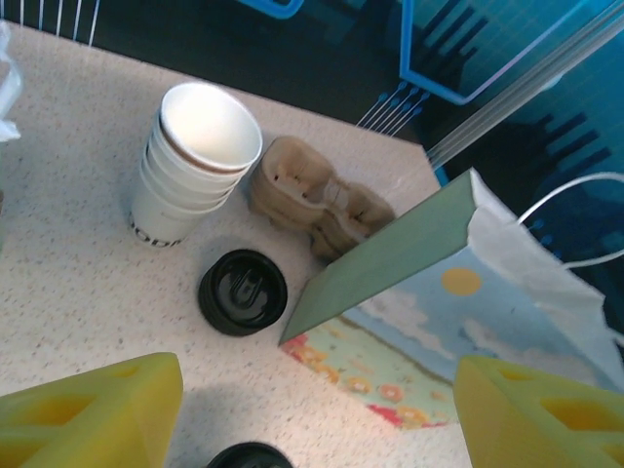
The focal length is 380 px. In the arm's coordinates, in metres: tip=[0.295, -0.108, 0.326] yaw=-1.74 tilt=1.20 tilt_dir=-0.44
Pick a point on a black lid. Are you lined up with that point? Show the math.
Black lid: pixel (244, 296)
Where the gripper would land if lowered vertically: (95, 465)
Error right in the image ≈ 0.092 m
Error up in the image ≈ 0.163 m
Image right, in the arm's axes = (cos(yaw), sin(yaw)) = (cos(-1.74), sin(-1.74)) = (-0.168, -0.986)
Image up, in the arm's axes = (-sin(yaw), cos(yaw)) = (0.986, -0.168)
Move = error right × image right + error up × image up = 0.092 × (-0.168, -0.986) + 0.163 × (0.986, -0.168) = (0.145, -0.118) m
New position = tip + move = (0.295, -0.108) + (0.145, -0.118) = (0.440, -0.226) m
Length of the move = √(0.145² + (-0.118)²) = 0.187 m
Lined up (within 0.02 m)? 0.187 ≥ 0.02, so no
